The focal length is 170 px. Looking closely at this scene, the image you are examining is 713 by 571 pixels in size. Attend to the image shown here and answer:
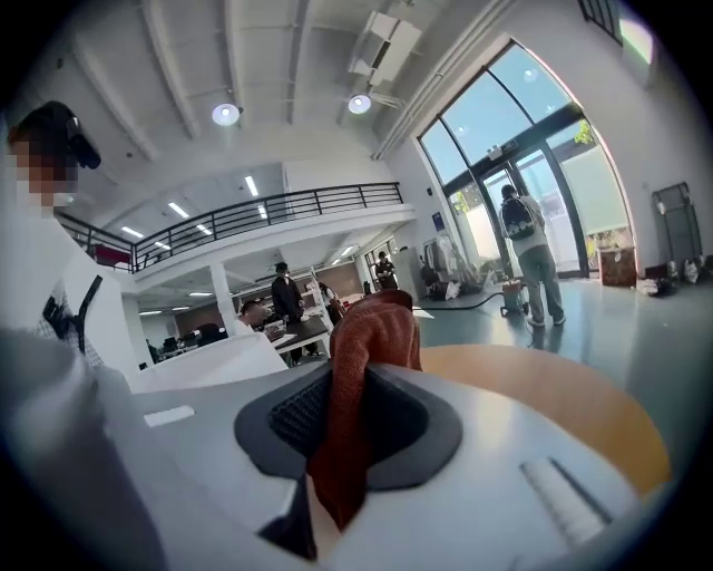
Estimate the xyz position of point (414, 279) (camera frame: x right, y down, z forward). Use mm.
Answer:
(1716, -54, 4586)

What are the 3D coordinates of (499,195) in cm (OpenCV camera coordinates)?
(278.9, -164.0, 241.9)

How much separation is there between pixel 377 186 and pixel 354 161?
1.079 meters

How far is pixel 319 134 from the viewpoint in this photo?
4.064m

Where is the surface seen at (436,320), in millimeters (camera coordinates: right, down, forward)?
(1410, 677, 2686)

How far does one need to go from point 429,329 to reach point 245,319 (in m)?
2.534

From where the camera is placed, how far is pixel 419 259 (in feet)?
15.194

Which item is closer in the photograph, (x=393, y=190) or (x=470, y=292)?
(x=470, y=292)

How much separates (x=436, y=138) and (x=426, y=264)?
3230mm

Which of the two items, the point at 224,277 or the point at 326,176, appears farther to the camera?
the point at 326,176

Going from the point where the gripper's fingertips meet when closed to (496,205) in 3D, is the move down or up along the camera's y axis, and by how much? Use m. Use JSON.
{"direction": "up", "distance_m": 1.530}

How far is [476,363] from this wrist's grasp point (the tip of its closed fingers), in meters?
0.555

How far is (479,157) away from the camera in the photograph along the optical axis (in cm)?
245.2

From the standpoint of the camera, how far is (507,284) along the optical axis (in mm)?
1786

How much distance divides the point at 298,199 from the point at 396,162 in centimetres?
302.2

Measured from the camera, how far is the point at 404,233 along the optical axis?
15.912 feet

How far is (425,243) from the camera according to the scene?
4.252 meters

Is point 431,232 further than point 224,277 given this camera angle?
Yes

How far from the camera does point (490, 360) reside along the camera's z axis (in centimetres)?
41.3

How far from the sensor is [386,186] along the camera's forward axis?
447.9 cm

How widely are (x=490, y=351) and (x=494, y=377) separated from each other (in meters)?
0.133

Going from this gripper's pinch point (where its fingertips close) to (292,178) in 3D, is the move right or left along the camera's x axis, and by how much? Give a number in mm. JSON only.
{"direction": "left", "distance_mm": 1691}

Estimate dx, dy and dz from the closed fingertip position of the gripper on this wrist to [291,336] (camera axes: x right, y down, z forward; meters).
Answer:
(-0.627, 0.502, 1.490)

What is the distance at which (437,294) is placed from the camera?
3.889m

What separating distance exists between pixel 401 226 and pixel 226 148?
578.1 centimetres
